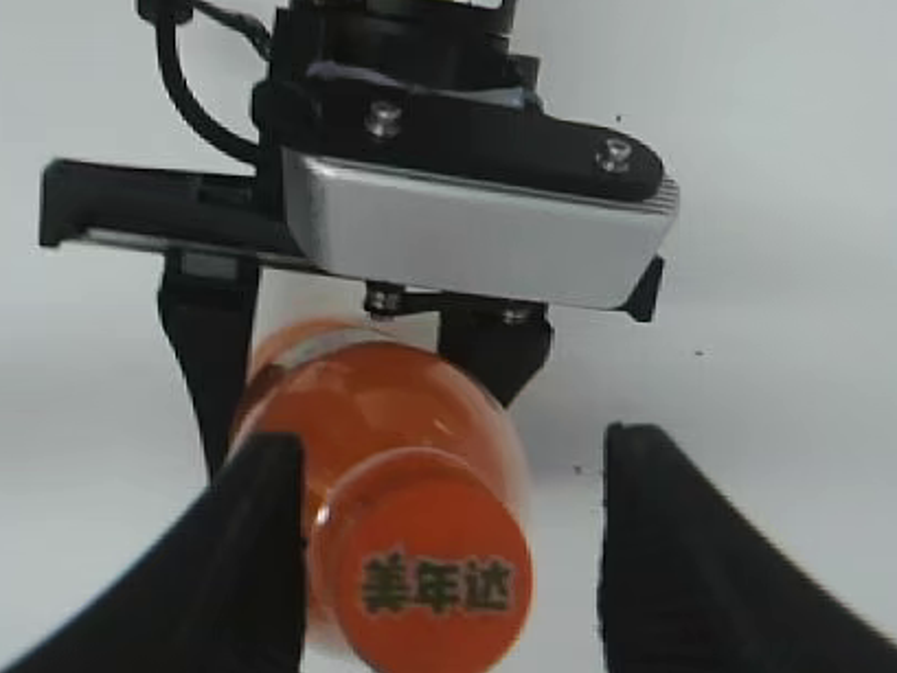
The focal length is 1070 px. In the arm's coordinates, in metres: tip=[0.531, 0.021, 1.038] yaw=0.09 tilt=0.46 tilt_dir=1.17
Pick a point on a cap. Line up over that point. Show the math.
Cap: pixel (417, 592)
Where the gripper would land: (358, 417)
Offset right in the image ≈ 0.002 m
Offset up in the image ≈ -0.020 m
Image right, in the arm's axes = (cos(yaw), sin(yaw)) = (cos(0.09), sin(0.09)) = (0.996, 0.090)
Image up, in the arm's axes = (-sin(yaw), cos(yaw)) = (-0.090, 0.996)
Move = offset right * image right + offset up * image up = 0.002 * (0.996, 0.090) + (-0.020) * (-0.090, 0.996) = (0.004, -0.020) m
New position = tip + move = (0.531, 0.021) + (0.004, -0.020) = (0.535, 0.001) m
Length of the move = sqrt(0.004^2 + (-0.020)^2) = 0.02040 m
Lined up before moving (within 0.02 m)? 0.02040 >= 0.02, so no
